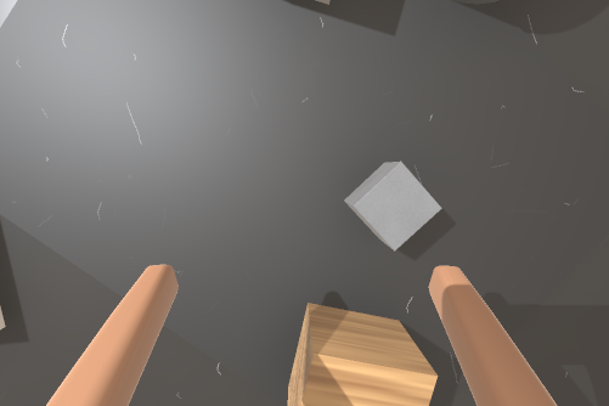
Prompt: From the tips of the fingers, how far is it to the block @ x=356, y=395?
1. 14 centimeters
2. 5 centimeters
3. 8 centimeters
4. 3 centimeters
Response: 3. 8 centimeters

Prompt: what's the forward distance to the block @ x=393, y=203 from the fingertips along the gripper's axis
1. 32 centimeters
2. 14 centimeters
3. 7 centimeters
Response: 3. 7 centimeters

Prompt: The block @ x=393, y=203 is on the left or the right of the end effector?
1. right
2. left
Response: 1. right

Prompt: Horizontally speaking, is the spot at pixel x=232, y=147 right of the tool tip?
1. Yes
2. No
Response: 2. No

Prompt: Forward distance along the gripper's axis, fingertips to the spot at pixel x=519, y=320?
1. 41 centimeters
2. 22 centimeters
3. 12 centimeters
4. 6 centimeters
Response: 4. 6 centimeters

